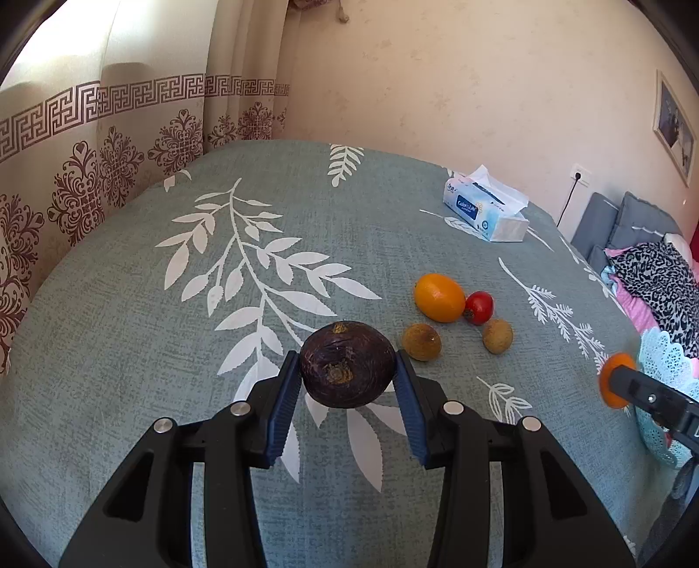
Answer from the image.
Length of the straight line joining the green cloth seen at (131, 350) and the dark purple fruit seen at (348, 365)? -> About 14.8 centimeters, straight-line.
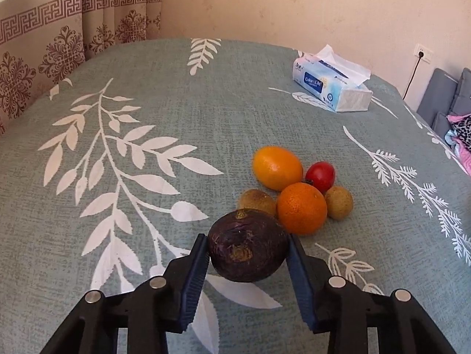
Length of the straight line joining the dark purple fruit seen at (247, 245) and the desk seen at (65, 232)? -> About 14.6 centimeters, straight-line.
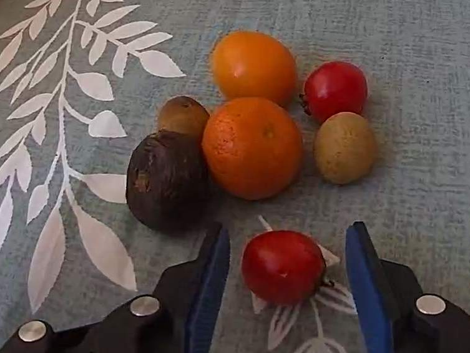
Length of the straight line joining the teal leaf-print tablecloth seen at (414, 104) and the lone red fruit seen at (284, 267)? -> About 10.6 centimeters, straight-line.
